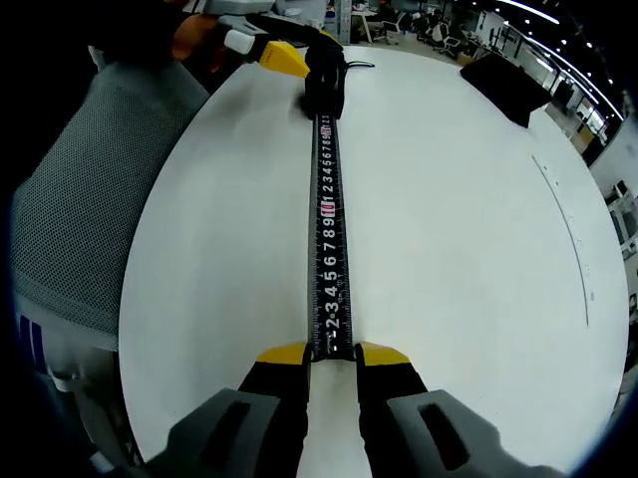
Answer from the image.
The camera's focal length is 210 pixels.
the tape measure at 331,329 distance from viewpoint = 116 millimeters
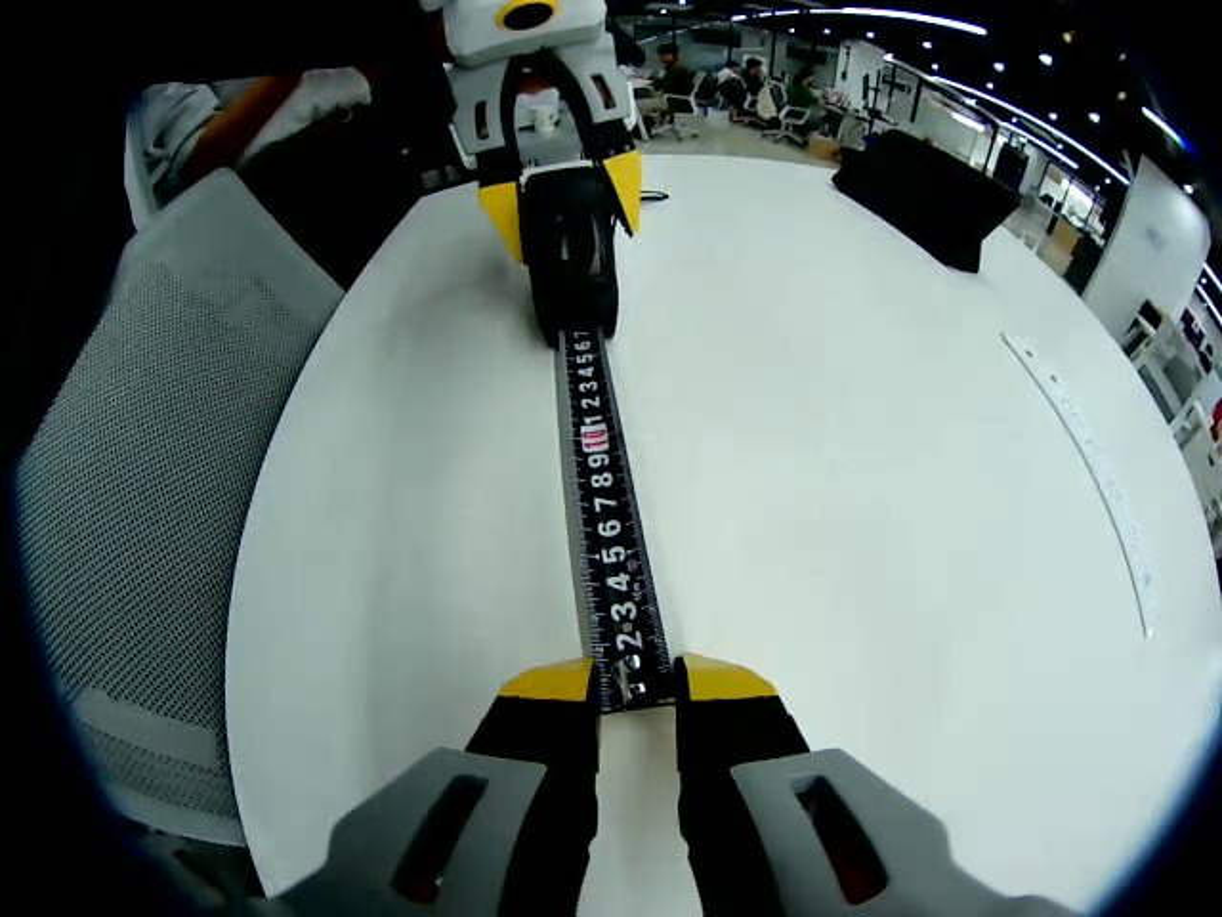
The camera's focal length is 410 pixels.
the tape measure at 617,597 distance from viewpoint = 127 millimeters
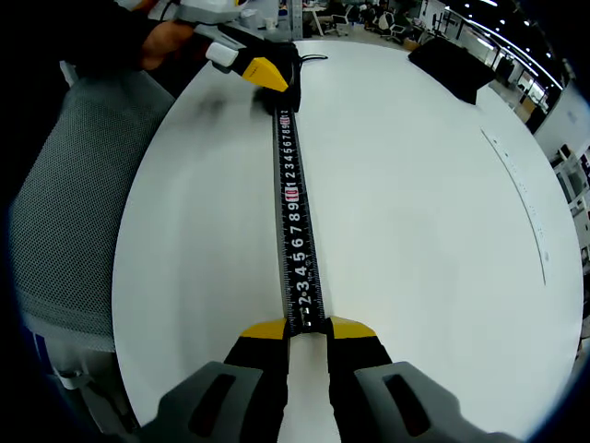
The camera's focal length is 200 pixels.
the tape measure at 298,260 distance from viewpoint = 130 millimeters
